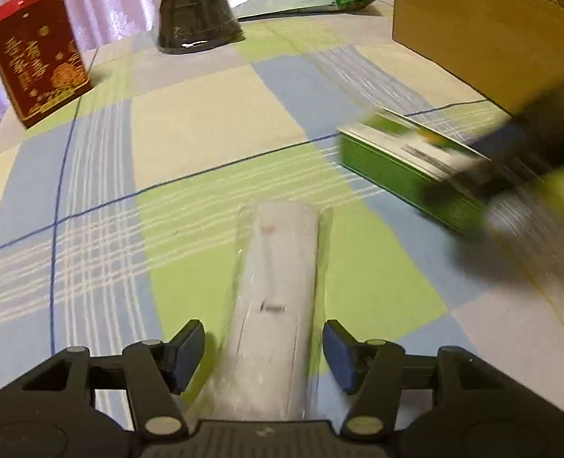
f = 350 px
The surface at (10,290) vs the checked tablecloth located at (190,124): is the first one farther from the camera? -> no
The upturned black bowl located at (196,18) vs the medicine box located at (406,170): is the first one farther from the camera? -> yes
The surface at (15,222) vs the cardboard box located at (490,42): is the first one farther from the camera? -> no
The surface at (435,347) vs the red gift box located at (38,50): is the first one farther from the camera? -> no
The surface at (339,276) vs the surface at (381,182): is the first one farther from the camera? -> no
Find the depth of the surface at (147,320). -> 6.9in, roughly.
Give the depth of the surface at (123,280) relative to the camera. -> Roughly 7.6in.
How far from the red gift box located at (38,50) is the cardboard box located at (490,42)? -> Estimated: 20.0in.
